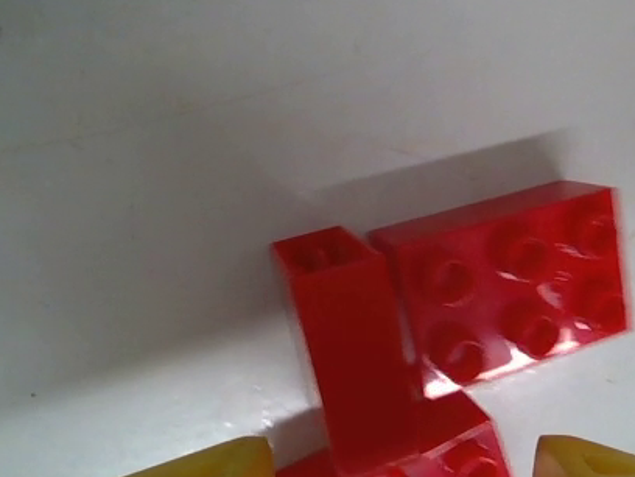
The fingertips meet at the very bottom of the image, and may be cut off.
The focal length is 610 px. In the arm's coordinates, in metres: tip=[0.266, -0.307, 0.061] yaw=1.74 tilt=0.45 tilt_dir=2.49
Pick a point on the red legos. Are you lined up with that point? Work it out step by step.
Red legos: pixel (503, 281)
Spot straight below the gripper: (381, 437)
Offset right in the image: about 0.028 m
Offset up in the image: about 0.024 m
Image right, in the arm's axes = (cos(yaw), sin(yaw)) = (cos(1.74), sin(1.74)) = (-0.168, 0.986)
Image up, in the arm's axes = (-sin(yaw), cos(yaw)) = (-0.986, -0.168)
Move = offset right * image right + offset up * image up = 0.028 * (-0.168, 0.986) + 0.024 * (-0.986, -0.168) = (-0.028, 0.024) m
Target = tip + move = (0.266, -0.307) + (-0.028, 0.024) = (0.238, -0.283) m
Distance to move = sqrt((-0.028)^2 + 0.024^2) = 0.037 m
Lined up (within 0.02 m)? 0.037 >= 0.02, so no
